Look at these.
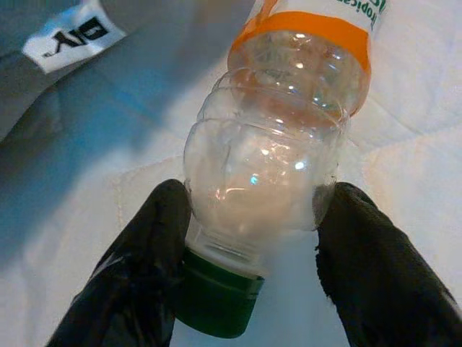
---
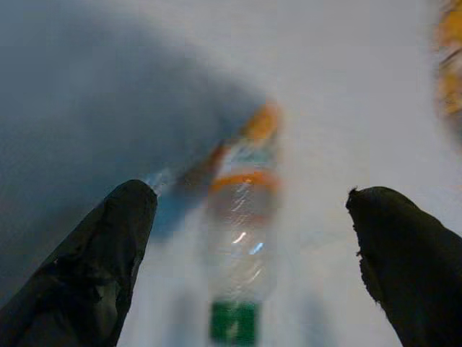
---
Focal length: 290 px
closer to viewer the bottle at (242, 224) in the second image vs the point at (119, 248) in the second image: The point at (119, 248) in the second image
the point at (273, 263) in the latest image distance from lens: 216 mm
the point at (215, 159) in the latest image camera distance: 217 mm
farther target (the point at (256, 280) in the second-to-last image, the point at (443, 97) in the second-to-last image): The point at (443, 97) in the second-to-last image
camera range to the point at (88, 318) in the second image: 60 mm
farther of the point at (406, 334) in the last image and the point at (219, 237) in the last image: The point at (219, 237) in the last image
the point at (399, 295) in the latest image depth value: 74 mm
